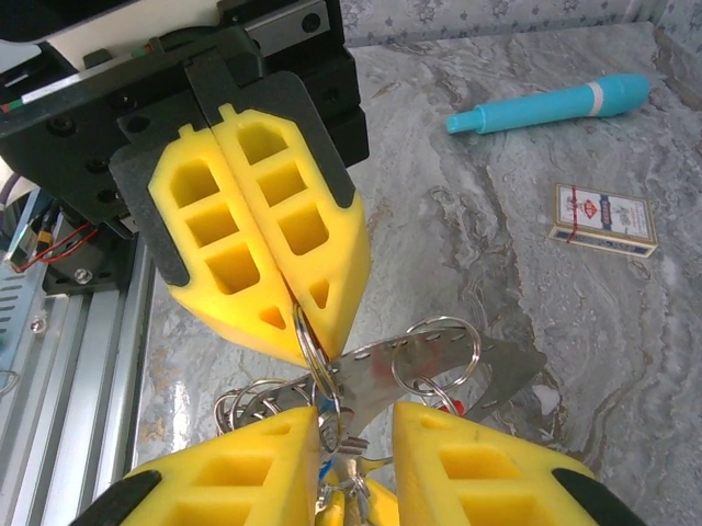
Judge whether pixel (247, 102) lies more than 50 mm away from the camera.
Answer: yes
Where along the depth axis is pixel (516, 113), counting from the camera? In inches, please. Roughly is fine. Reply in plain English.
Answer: Along the camera's viewing axis, pixel (516, 113) is 19 in out.
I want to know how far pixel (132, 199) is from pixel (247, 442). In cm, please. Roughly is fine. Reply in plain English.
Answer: A straight line from pixel (132, 199) to pixel (247, 442) would be 6 cm long.
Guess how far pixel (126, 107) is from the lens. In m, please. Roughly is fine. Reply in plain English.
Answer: In camera coordinates, pixel (126, 107) has a depth of 0.11 m.
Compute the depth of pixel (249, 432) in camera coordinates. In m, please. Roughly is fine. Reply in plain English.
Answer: Pixel (249, 432) has a depth from the camera of 0.08 m.
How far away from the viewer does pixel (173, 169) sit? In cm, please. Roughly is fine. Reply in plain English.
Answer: The estimated depth of pixel (173, 169) from the camera is 10 cm.
